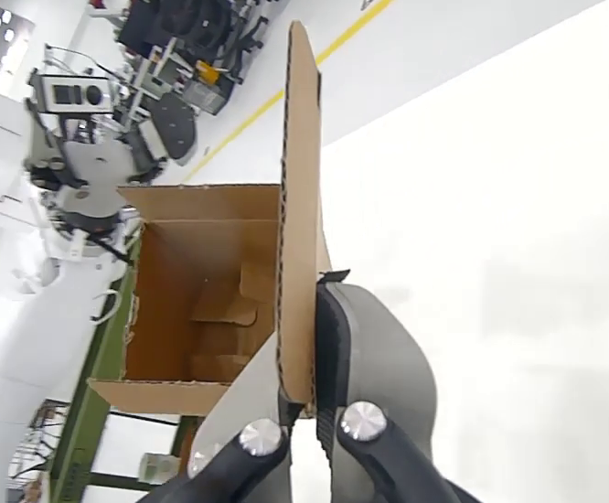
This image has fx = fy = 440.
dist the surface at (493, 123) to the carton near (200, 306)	36.3 cm
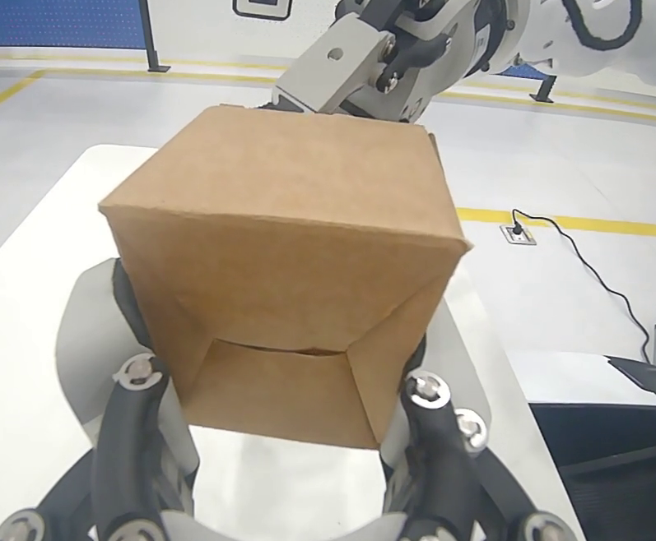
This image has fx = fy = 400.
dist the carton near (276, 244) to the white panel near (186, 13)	323.6 cm
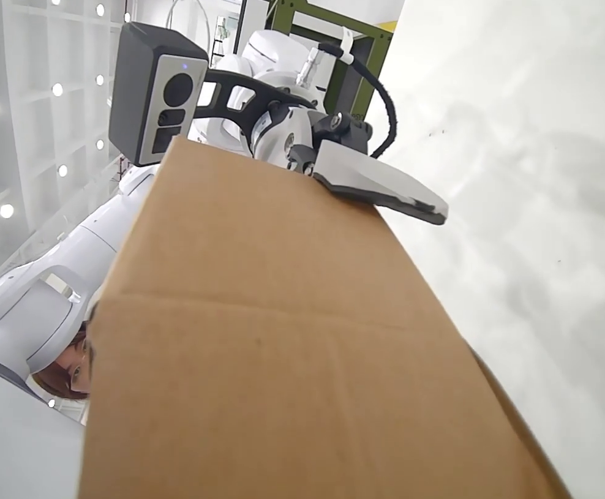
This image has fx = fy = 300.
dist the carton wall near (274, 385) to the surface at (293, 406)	0.5 cm
